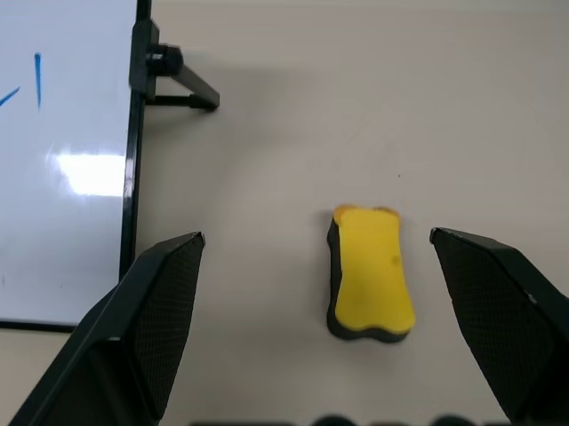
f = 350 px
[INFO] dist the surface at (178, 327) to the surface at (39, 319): 12 cm.
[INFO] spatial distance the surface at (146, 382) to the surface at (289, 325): 12 cm.
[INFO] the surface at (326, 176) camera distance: 23 cm.
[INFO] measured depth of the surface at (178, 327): 8 cm.
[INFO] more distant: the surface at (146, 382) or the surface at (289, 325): The surface at (289, 325).
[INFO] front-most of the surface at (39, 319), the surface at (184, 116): The surface at (39, 319).
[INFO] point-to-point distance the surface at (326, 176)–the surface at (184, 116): 11 cm.
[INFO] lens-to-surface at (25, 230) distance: 16 cm.
